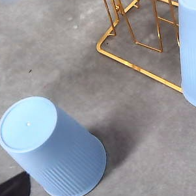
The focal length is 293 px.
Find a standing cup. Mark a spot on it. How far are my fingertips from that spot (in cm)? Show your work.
Where the fingertips would meet: pixel (133, 180), depth ~ 12.3 cm
Standing cup: pixel (51, 148), depth ~ 25.6 cm
Forward = object depth - fingertip depth = 25.6 - 12.3 = 13.3 cm
Right of the fingertips ~ -7.0 cm
Down from the fingertips ~ 0.4 cm
Total distance = sqrt(forward**2 + right**2 + down**2) = sqrt(13.3**2 + (-7.0)**2 + 0.4**2) = 15.0 cm
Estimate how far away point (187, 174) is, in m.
0.32
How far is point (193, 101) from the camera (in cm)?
30.3
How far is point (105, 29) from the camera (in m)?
0.45
